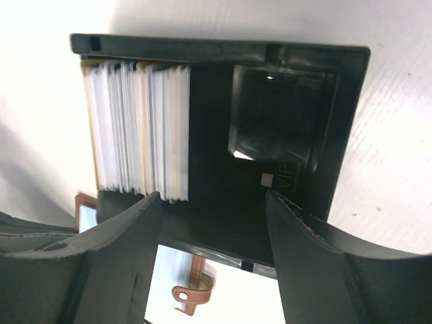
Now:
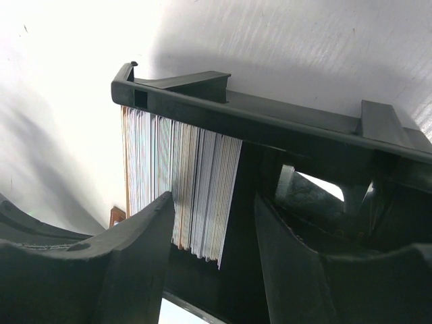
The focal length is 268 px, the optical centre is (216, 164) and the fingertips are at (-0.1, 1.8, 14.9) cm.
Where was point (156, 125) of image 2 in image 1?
[112, 80]
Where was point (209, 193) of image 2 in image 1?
[164, 134]
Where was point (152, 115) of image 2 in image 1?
[107, 68]
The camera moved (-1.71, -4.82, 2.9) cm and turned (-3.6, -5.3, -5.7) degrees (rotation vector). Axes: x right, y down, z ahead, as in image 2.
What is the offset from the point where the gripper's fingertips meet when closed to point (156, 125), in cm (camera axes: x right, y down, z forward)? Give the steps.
Same point in image 1: (112, 80)
Lens distortion: small
Corrected for the turn = (112, 80) rotated by (3.6, 5.3, 5.7) degrees = (147, 55)
Disparity in y = 55 - 125 = -70 px
Pixels from centre = 55 - 164 = -109 px
Depth = (focal length * move down - pixels from centre * move ahead) / disparity = (268 * (-4.82) - (-109) * 2.9) / (-70) = (-1291.76 - (-316.1)) / (-70) = -975.66 / (-70) = 13.9 cm
Right of the camera = (x - centre x) * depth / focal length = (156 - 216) * 13.9 / 268 = -3.1 cm
Down from the camera = (y - centre y) * depth / focal length = (125 - 164) * 13.9 / 268 = -2.0 cm
From the fingertips = (right, down, depth) - fingertips = (-3.1, -2.0, 13.9) - (-0.1, 1.8, 14.9) = (-3.0, -3.8, -1.0) cm
Between the fingers? no
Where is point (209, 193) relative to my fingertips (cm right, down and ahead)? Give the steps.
Same point in image 1: (164, 134)
Lens distortion: small
Corrected for the turn = (164, 134) rotated by (3.6, 5.3, 5.7) degrees = (193, 114)
Disparity in y = 114 - 193 = -79 px
Pixels from centre = 114 - 164 = -50 px
Depth = (focal length * move down - pixels from centre * move ahead) / disparity = (268 * (-4.82) - (-50) * 2.9) / (-79) = (-1291.76 - (-145)) / (-79) = -1146.76 / (-79) = 14.5 cm
Right of the camera = (x - centre x) * depth / focal length = (209 - 216) * 14.5 / 268 = -0.4 cm
Down from the camera = (y - centre y) * depth / focal length = (193 - 164) * 14.5 / 268 = 1.6 cm
From the fingertips = (right, down, depth) - fingertips = (-0.4, 1.6, 14.5) - (-0.1, 1.8, 14.9) = (-0.3, -0.2, -0.4) cm
Between the fingers? yes
